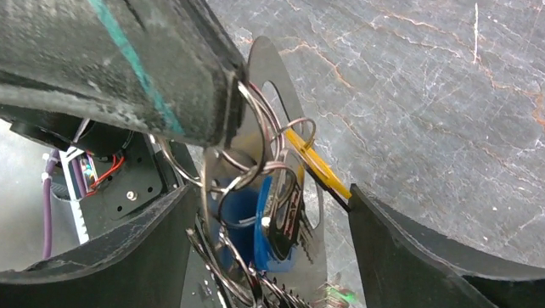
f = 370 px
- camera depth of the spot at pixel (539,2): 13.4 inches
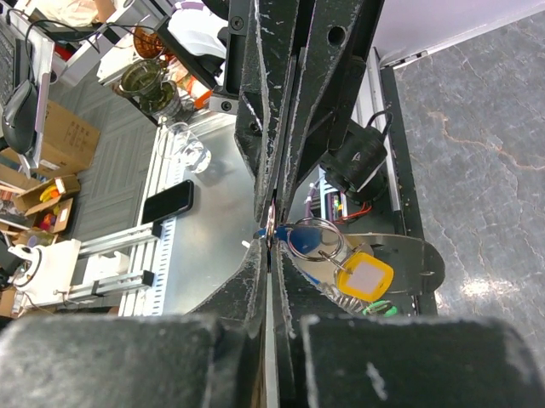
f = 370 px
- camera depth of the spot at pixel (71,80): 26.3 inches
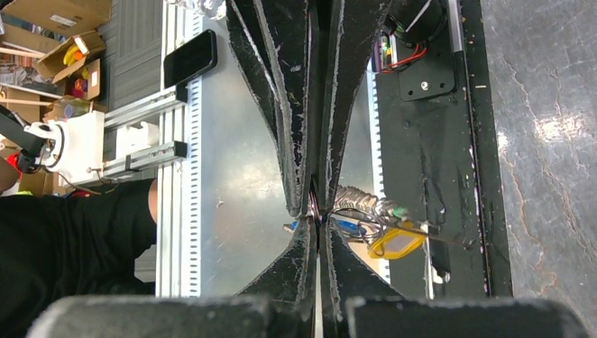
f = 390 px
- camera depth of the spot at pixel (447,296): 17.0 inches
